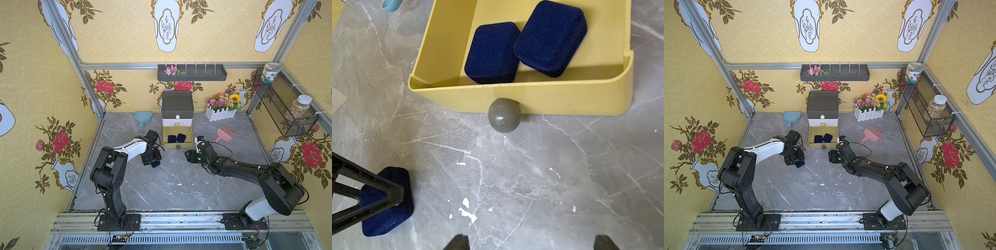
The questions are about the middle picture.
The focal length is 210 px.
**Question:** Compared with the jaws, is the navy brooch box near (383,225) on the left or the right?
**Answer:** left

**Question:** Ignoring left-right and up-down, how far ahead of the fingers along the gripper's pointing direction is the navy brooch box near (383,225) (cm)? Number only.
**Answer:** 8.7

